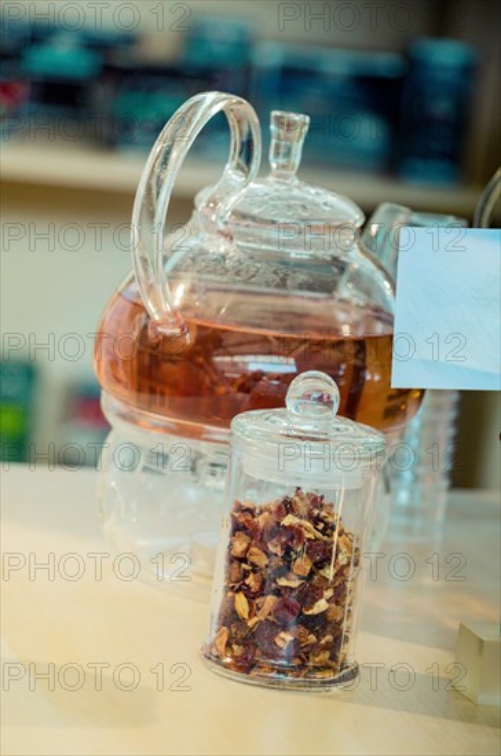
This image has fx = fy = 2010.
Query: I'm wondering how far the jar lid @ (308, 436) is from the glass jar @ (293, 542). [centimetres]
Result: 4.3 cm.
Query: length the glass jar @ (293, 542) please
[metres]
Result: 0.127 m.
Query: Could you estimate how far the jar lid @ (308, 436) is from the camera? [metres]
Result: 0.808 m.
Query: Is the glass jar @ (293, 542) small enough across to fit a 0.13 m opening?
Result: Yep.
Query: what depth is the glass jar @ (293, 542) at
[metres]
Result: 0.799 m.
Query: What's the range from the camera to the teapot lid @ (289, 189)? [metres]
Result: 0.932 m.
